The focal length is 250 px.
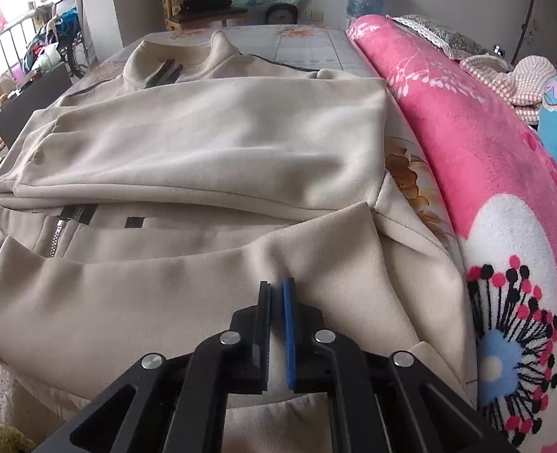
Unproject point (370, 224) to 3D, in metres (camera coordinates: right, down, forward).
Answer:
(0.050, -0.001, 0.133)

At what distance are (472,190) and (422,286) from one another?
0.109m

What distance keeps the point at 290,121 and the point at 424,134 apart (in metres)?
0.150

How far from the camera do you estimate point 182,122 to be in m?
0.204

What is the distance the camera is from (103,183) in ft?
0.493

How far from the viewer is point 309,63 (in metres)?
0.323

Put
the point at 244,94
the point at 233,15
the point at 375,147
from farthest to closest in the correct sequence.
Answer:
the point at 233,15 > the point at 244,94 > the point at 375,147

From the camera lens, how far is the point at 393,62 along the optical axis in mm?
330

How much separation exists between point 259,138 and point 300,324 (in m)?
0.140

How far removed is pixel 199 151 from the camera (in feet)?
0.566

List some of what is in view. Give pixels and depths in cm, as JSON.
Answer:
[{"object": "pink blanket", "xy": [484, 161], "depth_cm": 16.6}, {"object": "bed", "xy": [311, 43], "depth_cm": 39.1}]

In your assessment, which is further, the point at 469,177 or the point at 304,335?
the point at 469,177

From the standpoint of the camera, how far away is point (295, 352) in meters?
0.074

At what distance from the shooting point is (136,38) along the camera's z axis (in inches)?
47.28

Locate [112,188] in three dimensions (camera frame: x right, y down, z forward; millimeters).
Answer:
(-116, -27, 149)

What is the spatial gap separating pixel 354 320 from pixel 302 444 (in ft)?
0.213

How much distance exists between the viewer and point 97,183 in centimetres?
15.1
